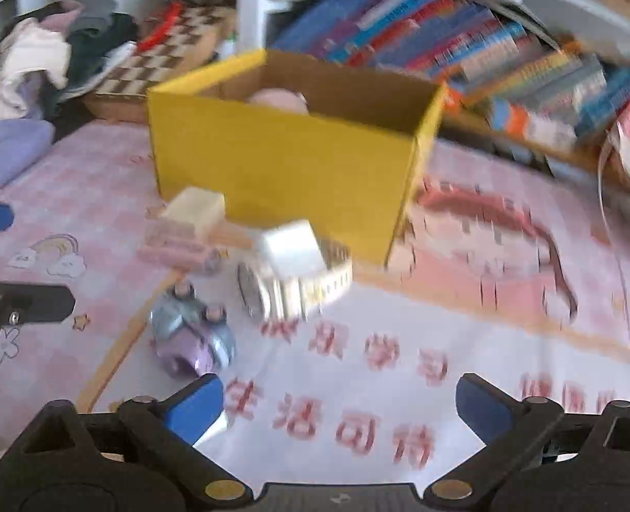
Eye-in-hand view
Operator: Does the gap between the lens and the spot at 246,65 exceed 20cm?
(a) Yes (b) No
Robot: a
